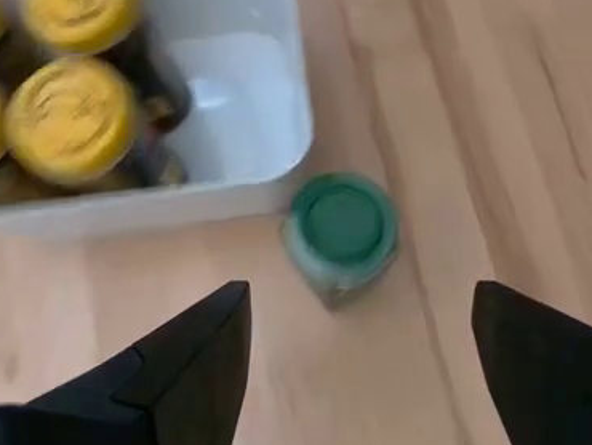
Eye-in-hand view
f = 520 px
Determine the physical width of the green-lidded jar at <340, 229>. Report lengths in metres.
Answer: About 0.045 m.
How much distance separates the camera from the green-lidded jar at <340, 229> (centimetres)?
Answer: About 20.1 cm.
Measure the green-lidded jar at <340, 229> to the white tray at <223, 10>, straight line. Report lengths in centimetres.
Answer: About 19.0 cm.
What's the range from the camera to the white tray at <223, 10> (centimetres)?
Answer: About 32.0 cm.
